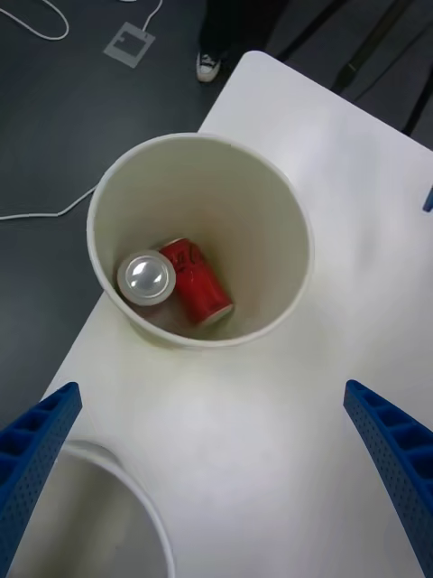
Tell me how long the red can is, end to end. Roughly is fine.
The estimate for the length of the red can is 126 mm.

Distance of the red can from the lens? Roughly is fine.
Measured from the camera, the red can is 472 mm away.

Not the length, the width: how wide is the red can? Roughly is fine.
In reality, the red can is 57 mm wide.

